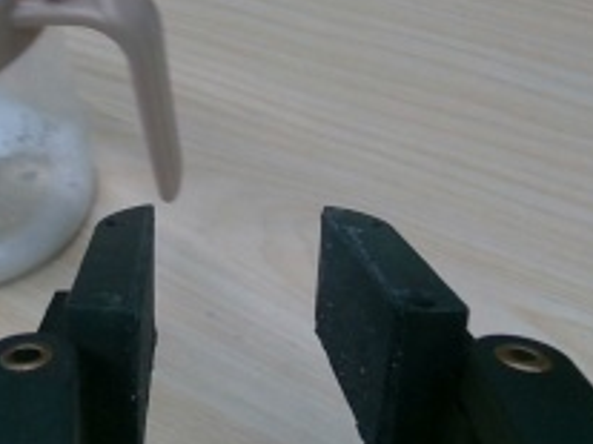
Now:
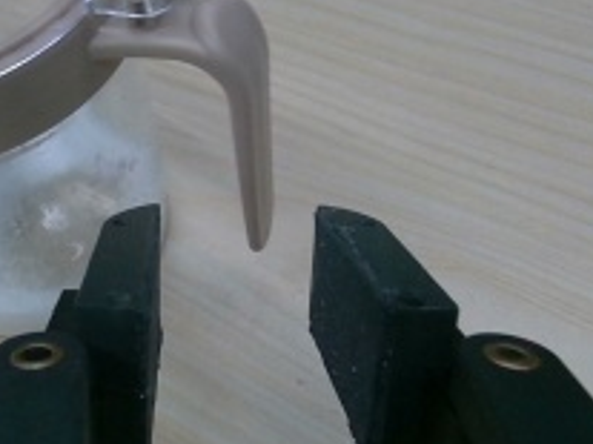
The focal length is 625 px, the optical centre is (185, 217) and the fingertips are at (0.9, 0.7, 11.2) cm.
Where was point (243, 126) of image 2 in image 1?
[144, 85]
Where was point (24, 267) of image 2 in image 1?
out of view
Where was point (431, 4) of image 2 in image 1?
[325, 5]
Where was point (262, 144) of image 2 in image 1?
[162, 101]
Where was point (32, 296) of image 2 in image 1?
out of view
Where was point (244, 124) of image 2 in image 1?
[145, 82]
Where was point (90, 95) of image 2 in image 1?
[14, 58]
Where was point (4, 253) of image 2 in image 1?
out of view
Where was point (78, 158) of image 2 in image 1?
[8, 115]
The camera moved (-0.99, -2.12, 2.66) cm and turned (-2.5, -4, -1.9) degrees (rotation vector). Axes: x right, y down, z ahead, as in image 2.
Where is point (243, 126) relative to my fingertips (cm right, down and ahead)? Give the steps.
Same point in image 1: (144, 85)
Lens distortion: small
Without the rotation = (144, 85) rotated by (2.5, 4, 1.9) degrees = (192, 56)
Shift in y = 56 - 126 = -70 px
Pixels from centre = 56 - 217 = -161 px
Depth = (focal length * move down - pixels from centre * move ahead) / shift = (625 * (-2.12) - (-161) * 2.66) / (-70) = (-1325 - (-428.26)) / (-70) = -896.74 / (-70) = 12.8 cm
Right of the camera = (x - centre x) * depth / focal length = (243 - 185) * 12.8 / 625 = 1.2 cm
Down from the camera = (y - centre y) * depth / focal length = (126 - 217) * 12.8 / 625 = -1.9 cm
From the fingertips = (right, down, depth) - fingertips = (1.2, -1.9, 12.8) - (0.9, 0.7, 11.2) = (0.3, -2.6, 1.6) cm
Would the fingertips close on that exact spot? no
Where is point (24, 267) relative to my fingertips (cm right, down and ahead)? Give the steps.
Same point in image 1: out of view, so can't triangulate
Estimated depth ~ 14.7 cm
Right of the camera = (x - centre x) * depth / focal length = (24 - 185) * 14.7 / 625 = -3.8 cm
Down from the camera = (y - centre y) * depth / focal length = (267 - 217) * 14.7 / 625 = 1.2 cm
From the fingertips = (right, down, depth) - fingertips = (-3.8, 1.2, 14.7) - (0.9, 0.7, 11.2) = (-4.7, 0.5, 3.5) cm
Would the fingertips close on that exact spot? no
